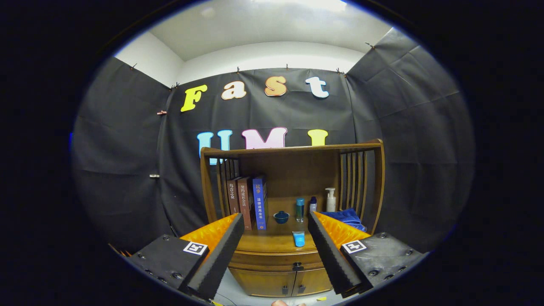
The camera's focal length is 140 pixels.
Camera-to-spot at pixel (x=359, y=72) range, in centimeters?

About 89.7 cm

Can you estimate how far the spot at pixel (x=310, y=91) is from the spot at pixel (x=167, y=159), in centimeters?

About 147.1 cm

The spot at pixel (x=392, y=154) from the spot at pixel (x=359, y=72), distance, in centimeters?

About 93.4 cm

